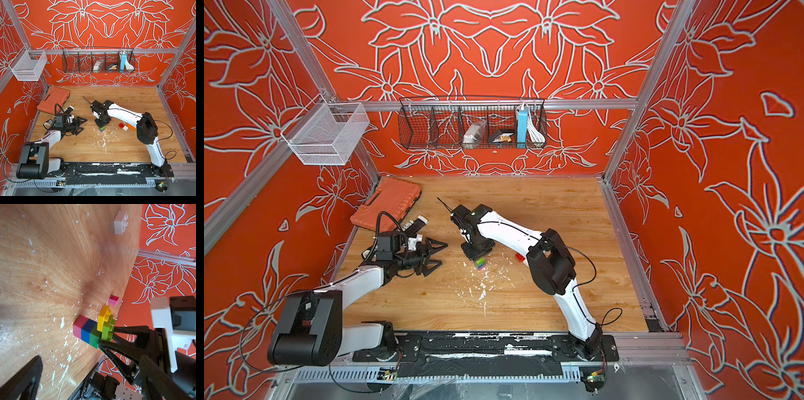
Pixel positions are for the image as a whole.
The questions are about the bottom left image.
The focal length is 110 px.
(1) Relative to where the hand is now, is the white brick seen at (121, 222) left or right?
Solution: right
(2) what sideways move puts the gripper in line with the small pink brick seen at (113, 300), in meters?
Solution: right by 0.088m
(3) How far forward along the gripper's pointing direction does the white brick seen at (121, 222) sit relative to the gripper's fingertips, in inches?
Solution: 8.8in
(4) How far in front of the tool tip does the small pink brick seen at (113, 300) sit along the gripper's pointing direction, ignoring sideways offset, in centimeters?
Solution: 30.4cm
